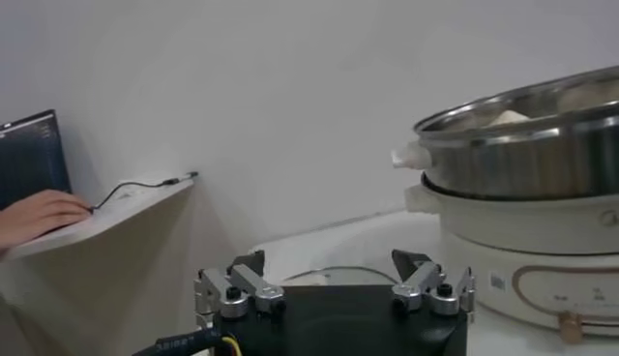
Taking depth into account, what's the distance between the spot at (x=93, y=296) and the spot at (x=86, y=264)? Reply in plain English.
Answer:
Taking depth into account, the spot at (x=93, y=296) and the spot at (x=86, y=264) are 10.1 cm apart.
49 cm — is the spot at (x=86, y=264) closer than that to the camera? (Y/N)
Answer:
N
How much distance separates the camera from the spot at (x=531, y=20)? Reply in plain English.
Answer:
The camera is separated from the spot at (x=531, y=20) by 62.5 cm.
